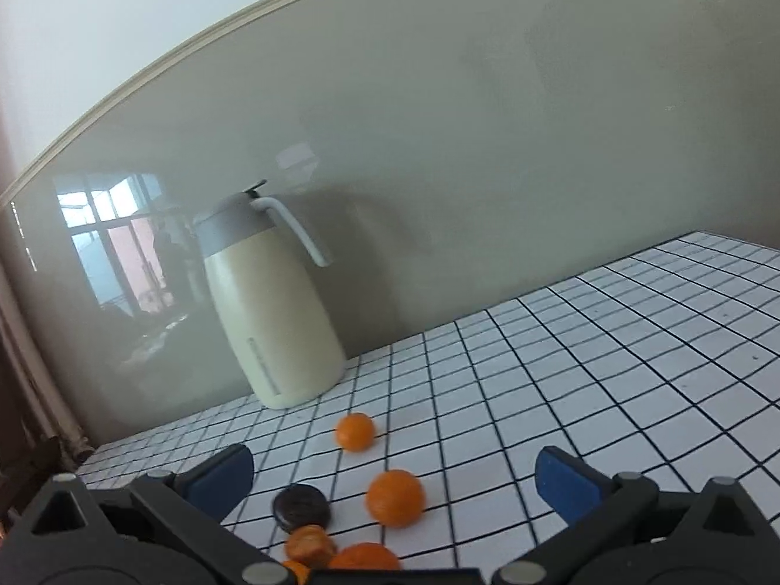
is the orange seen at (x=394, y=494) too wide for a gripper opening of 2 centimetres?
Yep

Considering the location of the orange seen at (x=394, y=494), what displacement along the camera's left/right, up/down and forward/back would the dark round fruit seen at (x=300, y=504) need to reach it?
6.9 centimetres to the right; 2.1 centimetres up; 3.1 centimetres back

